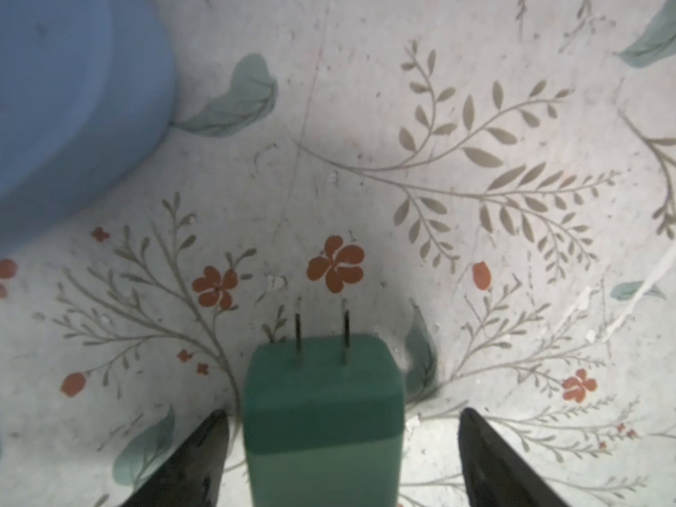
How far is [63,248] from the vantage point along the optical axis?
81 millimetres

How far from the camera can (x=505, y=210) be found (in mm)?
94

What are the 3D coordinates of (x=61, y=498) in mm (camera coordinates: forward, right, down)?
(96, -89, 74)

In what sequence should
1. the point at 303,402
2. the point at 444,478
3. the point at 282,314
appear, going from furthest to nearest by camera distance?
the point at 444,478 > the point at 282,314 > the point at 303,402

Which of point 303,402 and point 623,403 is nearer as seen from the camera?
point 303,402

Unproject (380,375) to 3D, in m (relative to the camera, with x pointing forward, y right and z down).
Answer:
(0.078, 0.011, 0.030)

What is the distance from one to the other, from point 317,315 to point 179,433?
0.058 m

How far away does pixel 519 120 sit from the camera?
8.8cm

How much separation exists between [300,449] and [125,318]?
6.0 cm

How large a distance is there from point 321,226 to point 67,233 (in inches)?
2.66

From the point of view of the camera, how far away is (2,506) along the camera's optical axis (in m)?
0.094

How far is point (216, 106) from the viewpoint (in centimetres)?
7.8

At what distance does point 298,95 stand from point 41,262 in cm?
8.0

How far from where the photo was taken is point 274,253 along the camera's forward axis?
8.8 centimetres

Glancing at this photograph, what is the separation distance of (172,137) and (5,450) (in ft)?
0.334

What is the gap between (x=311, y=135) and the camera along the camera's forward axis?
8.3 centimetres

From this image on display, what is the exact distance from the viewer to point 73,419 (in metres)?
0.091

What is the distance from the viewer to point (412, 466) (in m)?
0.111

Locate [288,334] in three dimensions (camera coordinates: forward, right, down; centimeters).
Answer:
(9.4, -1.6, 2.4)

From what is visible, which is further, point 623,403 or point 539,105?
point 623,403

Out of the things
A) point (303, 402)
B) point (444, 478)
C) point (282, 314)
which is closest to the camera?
point (303, 402)

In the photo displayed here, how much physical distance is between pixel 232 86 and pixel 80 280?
64 mm
